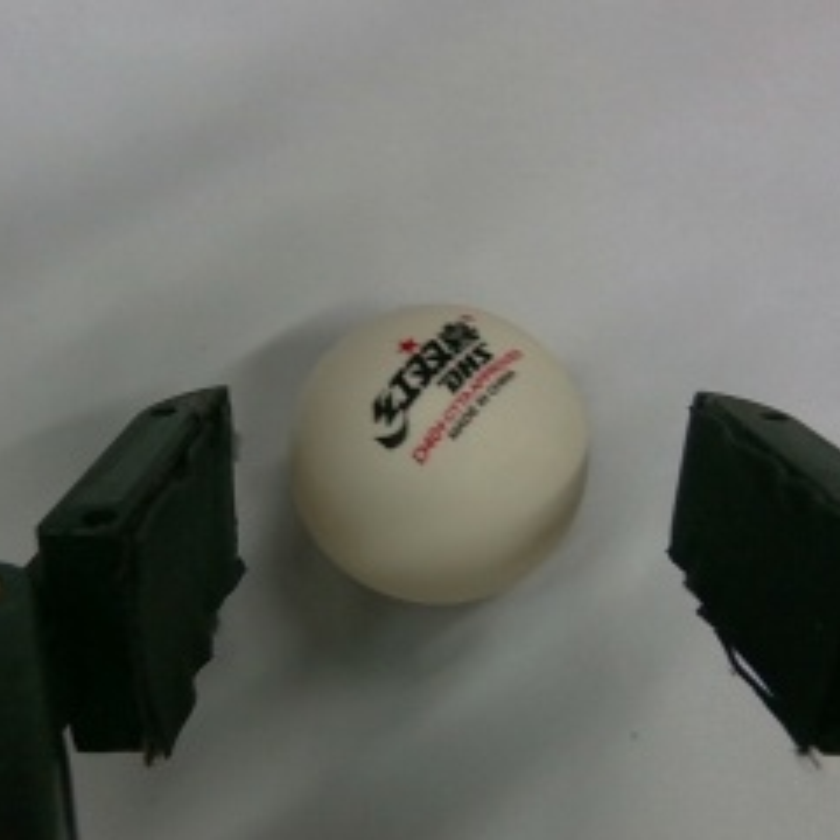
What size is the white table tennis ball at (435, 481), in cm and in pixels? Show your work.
Real span ≈ 3.6 cm
Edges: (415, 601), (464, 308)
Span in the image = √((464 - 415)² + (601 - 308)²) = 297 px
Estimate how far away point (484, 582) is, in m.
0.093
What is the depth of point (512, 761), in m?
0.117
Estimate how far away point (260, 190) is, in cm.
12.5
